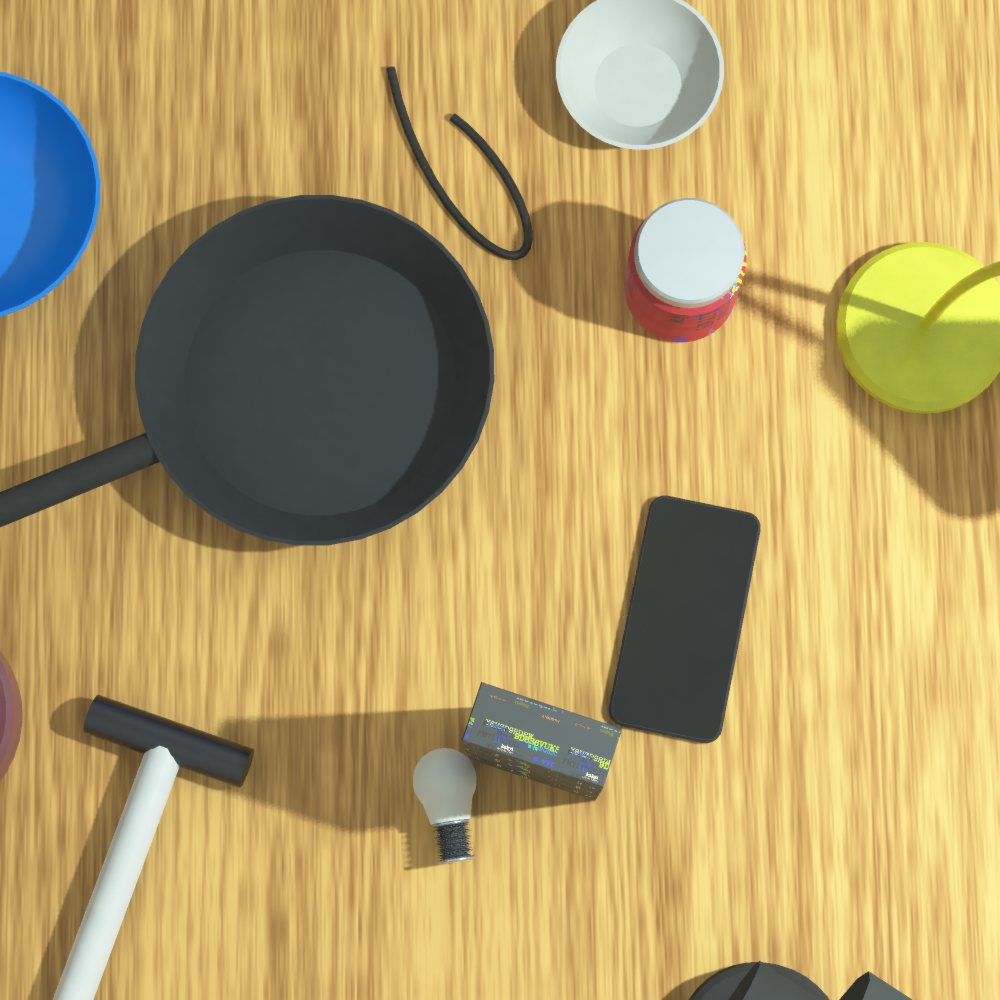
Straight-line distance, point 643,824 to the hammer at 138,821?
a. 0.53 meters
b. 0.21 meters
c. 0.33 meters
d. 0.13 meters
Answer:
c. 0.33 meters
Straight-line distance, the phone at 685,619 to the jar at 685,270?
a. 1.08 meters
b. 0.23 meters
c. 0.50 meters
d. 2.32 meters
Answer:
b. 0.23 meters
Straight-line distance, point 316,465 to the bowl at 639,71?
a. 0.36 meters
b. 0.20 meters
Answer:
a. 0.36 meters
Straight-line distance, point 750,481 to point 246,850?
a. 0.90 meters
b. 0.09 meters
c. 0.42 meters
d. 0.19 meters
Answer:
c. 0.42 meters
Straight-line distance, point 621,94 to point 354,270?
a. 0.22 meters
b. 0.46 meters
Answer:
a. 0.22 meters
